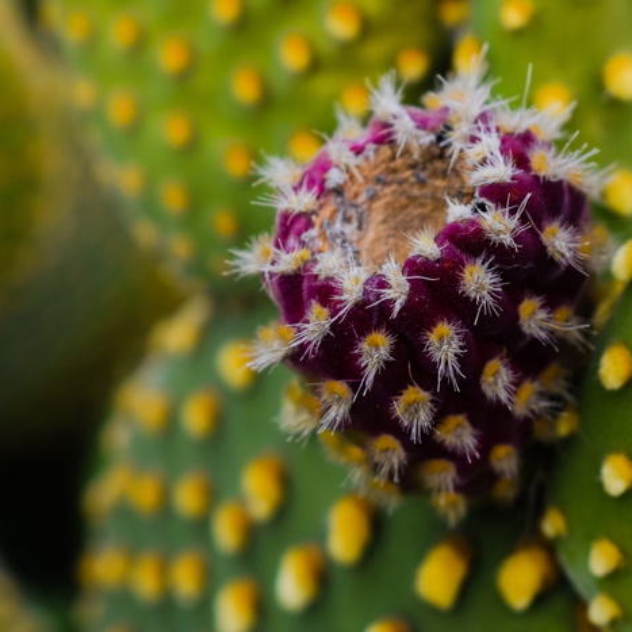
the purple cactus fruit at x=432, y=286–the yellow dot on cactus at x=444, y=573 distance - 3 cm
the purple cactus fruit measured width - 3 cm
